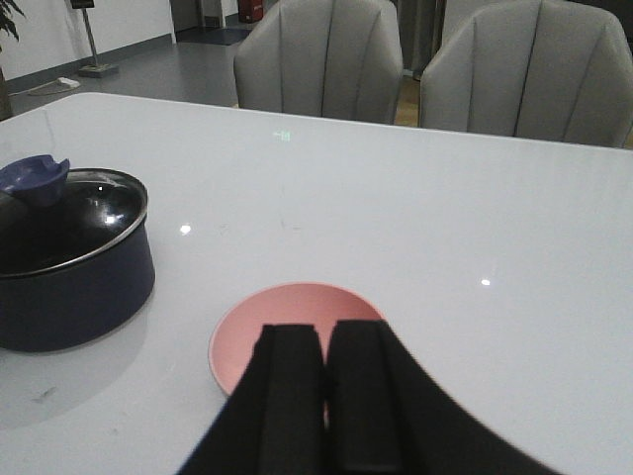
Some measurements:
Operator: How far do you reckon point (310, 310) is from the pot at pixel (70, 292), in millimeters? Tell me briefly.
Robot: distance from point (310, 310) to the pot at pixel (70, 292) is roughly 196 mm
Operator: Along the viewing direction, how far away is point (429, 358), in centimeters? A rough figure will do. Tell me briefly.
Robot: Point (429, 358) has a depth from the camera of 42 cm.
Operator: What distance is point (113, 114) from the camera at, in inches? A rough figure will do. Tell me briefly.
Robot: Looking through the camera, point (113, 114) is about 38 in away.
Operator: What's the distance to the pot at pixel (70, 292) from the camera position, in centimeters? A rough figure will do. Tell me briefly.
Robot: From the lens, the pot at pixel (70, 292) is about 40 cm away.
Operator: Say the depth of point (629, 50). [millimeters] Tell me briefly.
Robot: Measured from the camera, point (629, 50) is 1073 mm away.
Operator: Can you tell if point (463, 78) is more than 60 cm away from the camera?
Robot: Yes
